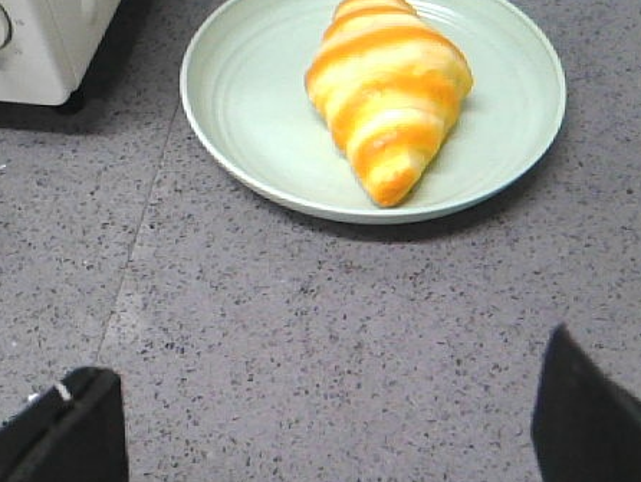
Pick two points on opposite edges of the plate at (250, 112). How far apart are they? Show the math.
Real size: about 19.1 cm
Edge pixels: (181, 93), (564, 93)
Apparent size = 564 - 181 = 383 px
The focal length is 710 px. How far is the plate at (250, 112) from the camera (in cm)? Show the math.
Depth = focal length * real size / apparent size = 710 * 19.1 / 383 = 35.4 cm
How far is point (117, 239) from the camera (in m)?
0.33
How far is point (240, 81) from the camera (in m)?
0.39
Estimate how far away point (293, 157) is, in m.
0.36
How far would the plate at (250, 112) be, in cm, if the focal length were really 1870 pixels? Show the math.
Depth = focal length * real size / apparent size = 1870 * 19.1 / 383 = 93.3 cm
